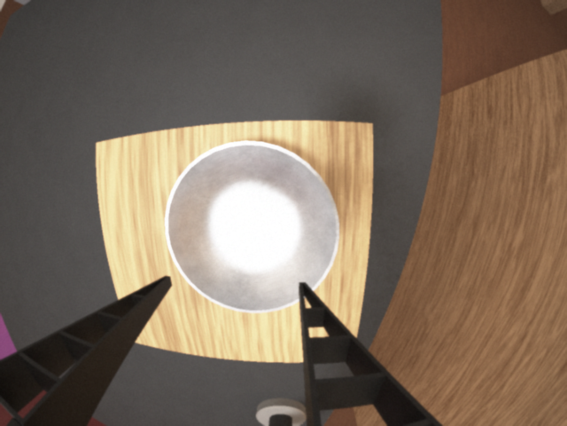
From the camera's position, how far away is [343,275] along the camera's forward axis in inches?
11.08

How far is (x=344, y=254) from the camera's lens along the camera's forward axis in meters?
0.276

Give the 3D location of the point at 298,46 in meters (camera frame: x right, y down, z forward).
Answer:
(0.017, -0.192, 0.233)

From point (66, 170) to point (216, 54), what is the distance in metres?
0.291

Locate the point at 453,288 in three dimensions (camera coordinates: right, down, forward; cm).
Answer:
(44.7, 19.9, 50.3)

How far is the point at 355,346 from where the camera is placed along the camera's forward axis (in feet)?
0.225

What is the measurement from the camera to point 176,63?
0.238 m

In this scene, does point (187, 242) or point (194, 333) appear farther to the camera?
point (194, 333)

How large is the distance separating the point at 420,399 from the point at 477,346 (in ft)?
0.821

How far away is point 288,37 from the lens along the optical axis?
23.1 cm

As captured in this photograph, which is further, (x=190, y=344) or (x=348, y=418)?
(x=348, y=418)

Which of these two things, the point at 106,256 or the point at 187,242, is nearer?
the point at 187,242

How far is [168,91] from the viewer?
246 mm

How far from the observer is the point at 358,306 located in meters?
0.290

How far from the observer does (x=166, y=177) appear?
0.871 feet

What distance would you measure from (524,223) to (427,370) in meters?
0.457

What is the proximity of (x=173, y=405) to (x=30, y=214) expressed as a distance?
48.4 cm

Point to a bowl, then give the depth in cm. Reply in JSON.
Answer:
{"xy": [252, 226], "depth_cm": 26.9}
